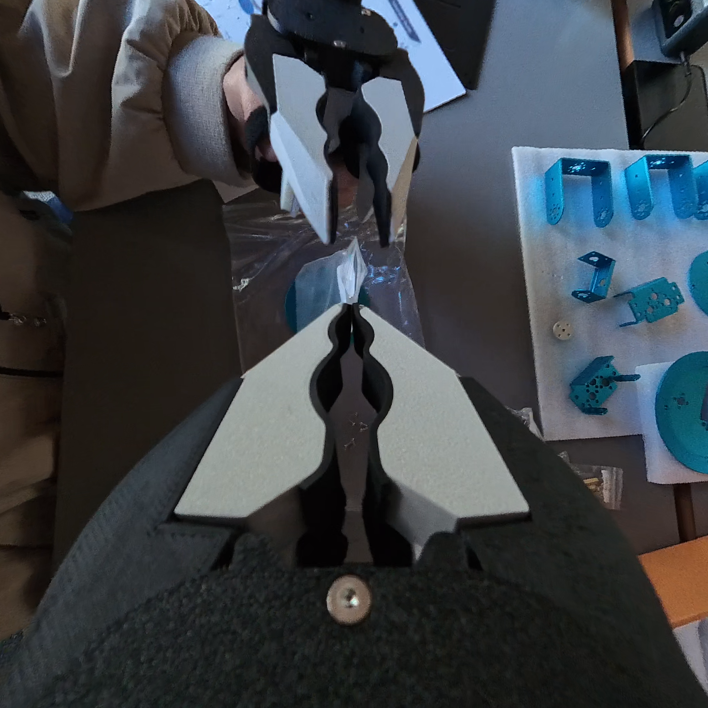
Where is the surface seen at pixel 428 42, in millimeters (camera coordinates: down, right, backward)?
(-341, 82, -395)

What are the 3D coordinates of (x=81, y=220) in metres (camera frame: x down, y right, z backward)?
(-0.122, -0.248, -0.335)

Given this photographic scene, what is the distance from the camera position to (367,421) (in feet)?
1.141

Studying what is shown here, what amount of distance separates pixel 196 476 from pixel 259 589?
0.028 metres

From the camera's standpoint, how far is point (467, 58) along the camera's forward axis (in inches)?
15.76

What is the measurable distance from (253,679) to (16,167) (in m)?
0.455

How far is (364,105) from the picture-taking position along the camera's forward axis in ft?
0.611

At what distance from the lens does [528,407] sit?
0.368 meters

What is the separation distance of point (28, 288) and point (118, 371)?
0.325 ft

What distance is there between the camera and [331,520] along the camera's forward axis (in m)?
0.332

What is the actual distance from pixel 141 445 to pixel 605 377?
0.449 meters

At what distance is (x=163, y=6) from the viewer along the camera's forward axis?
26.6cm

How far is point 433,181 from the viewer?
0.381 metres

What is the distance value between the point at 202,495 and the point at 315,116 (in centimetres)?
17.1

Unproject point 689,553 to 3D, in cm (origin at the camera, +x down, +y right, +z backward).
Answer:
(19.1, 32.2, -35.2)

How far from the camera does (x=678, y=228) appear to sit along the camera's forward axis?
40.6 cm

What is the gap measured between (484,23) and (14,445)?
2.027 feet

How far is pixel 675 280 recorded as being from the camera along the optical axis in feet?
1.308
